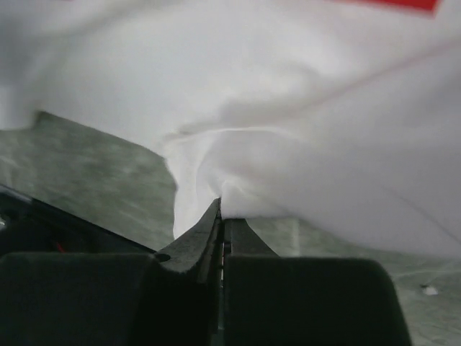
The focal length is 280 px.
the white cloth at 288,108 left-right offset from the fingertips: right by 3.6 centimetres
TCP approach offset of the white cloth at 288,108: 5.7 centimetres
